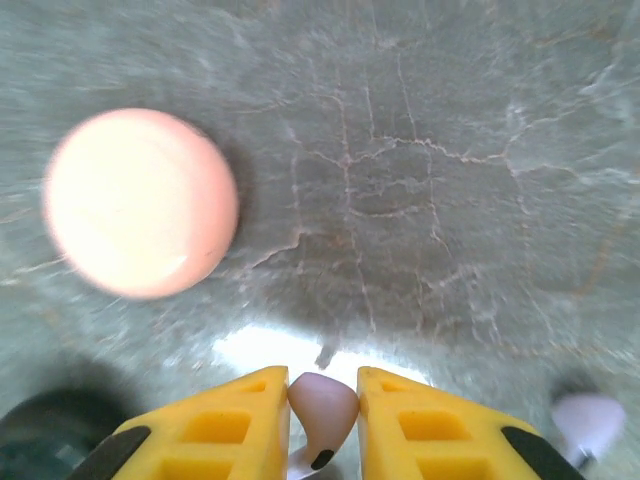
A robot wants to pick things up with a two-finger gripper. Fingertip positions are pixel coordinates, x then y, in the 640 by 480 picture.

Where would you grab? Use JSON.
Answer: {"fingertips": [[125, 73], [194, 321]]}

